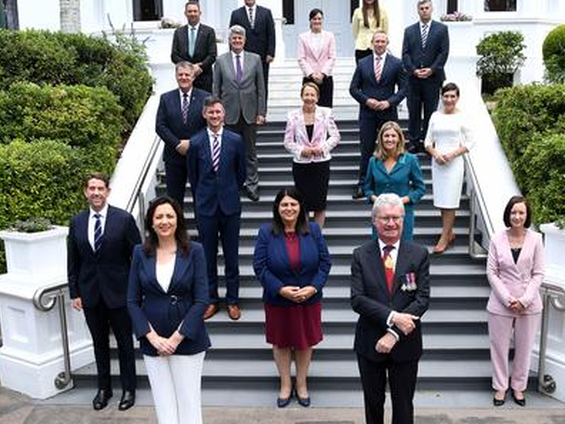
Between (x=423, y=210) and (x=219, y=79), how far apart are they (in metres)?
2.88

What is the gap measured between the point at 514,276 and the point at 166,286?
9.31 feet

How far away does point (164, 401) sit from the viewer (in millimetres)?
4525

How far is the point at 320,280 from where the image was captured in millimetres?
5347

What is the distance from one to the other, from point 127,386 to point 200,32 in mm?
4759

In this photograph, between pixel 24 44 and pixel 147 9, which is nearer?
pixel 24 44

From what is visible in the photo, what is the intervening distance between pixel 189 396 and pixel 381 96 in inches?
190

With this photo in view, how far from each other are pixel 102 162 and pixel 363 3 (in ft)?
14.4

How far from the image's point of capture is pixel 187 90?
7.19 metres

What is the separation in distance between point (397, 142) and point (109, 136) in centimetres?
368

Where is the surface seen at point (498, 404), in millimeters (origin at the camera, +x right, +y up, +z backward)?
(1828, -1628, -5751)

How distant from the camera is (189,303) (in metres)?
4.52

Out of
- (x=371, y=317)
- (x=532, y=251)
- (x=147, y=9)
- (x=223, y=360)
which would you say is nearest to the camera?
(x=371, y=317)

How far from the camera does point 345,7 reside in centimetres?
1541

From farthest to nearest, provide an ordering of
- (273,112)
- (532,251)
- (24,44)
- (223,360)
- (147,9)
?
1. (147,9)
2. (273,112)
3. (24,44)
4. (223,360)
5. (532,251)

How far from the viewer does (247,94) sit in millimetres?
7936

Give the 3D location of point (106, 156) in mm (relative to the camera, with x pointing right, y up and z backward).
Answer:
(-2070, 655, -8020)

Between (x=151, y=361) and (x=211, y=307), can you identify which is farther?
(x=211, y=307)

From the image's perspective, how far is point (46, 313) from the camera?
6159 mm

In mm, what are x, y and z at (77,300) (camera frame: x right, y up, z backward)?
(-1672, -722, -5589)

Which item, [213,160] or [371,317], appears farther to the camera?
[213,160]

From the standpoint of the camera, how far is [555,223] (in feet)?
19.7

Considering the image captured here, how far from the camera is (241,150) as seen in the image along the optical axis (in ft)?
21.4
